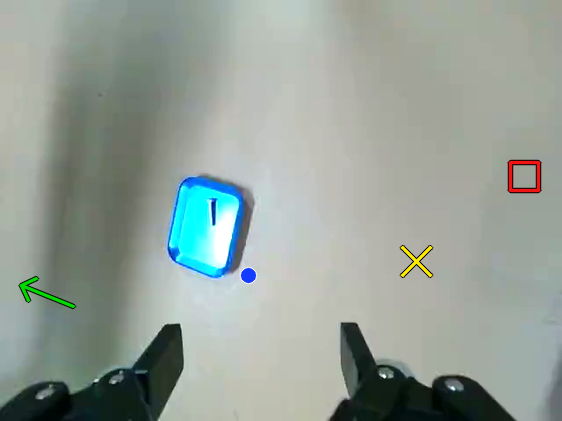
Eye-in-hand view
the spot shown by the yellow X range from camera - 0.32 meters
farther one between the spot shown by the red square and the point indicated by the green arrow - the point indicated by the green arrow
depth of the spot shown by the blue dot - 0.39 meters
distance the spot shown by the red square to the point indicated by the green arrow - 0.68 meters
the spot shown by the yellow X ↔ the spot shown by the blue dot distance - 0.18 meters
